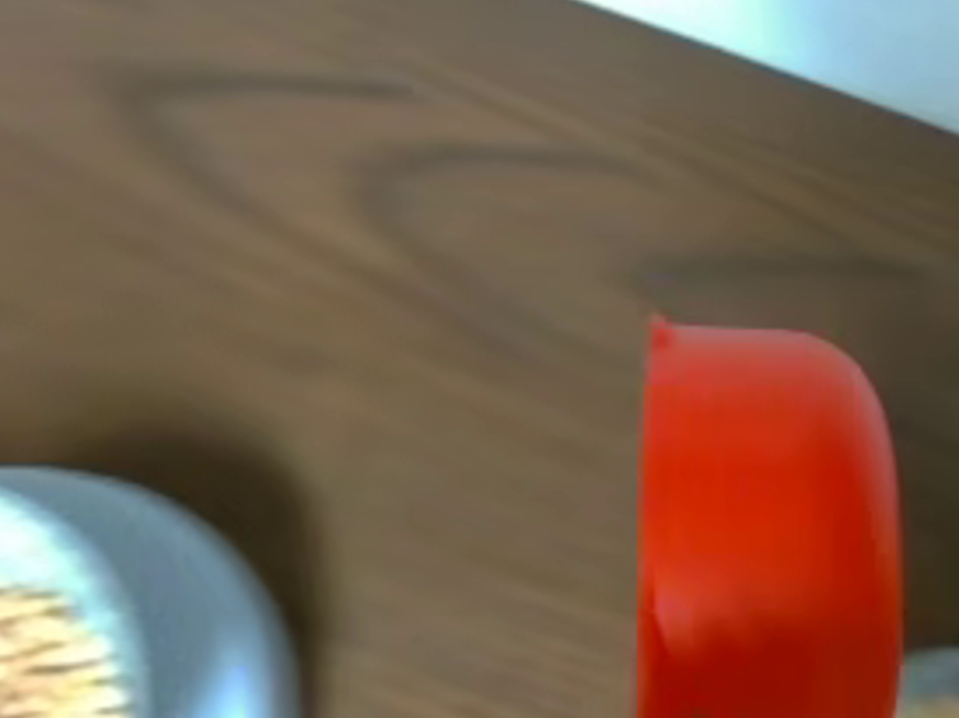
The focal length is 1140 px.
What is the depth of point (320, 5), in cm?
42.9
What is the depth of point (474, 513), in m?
0.372
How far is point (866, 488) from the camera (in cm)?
12.8
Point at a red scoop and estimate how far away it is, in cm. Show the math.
Location: (771, 513)
Endpoints: (643, 571), (902, 580)
Size in the image = √((902 − 643)² + (580 − 571)²) = 259 px
Physical size ≈ 2.9 cm
Depth = focal length × physical size ÷ size in the image = 1140 × 2.9 ÷ 259 = 12.8 cm
